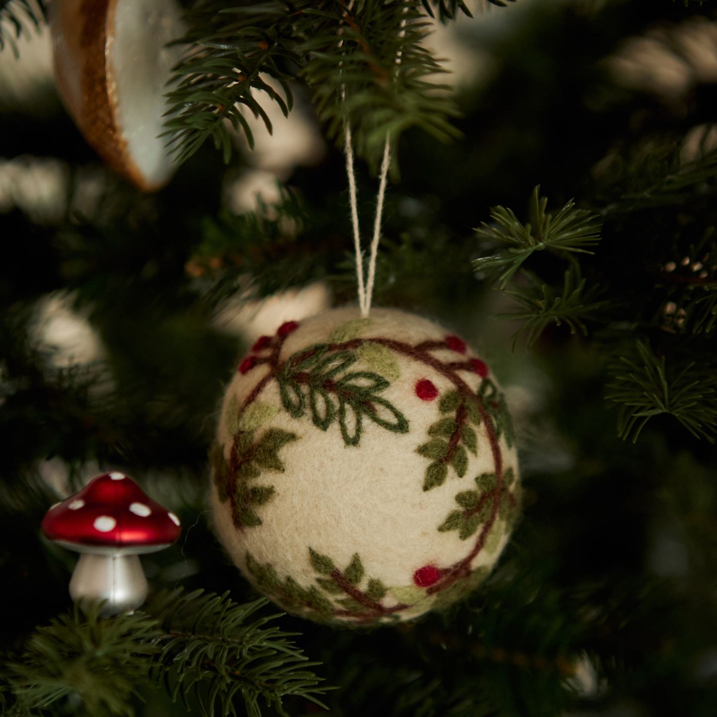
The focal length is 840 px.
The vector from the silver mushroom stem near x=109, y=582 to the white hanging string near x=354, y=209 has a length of 0.120 m.
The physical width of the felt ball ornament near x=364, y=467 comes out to 0.080 m.
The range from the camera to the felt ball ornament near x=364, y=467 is 0.216 m.
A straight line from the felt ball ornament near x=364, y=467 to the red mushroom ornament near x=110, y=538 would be 0.068 m long.
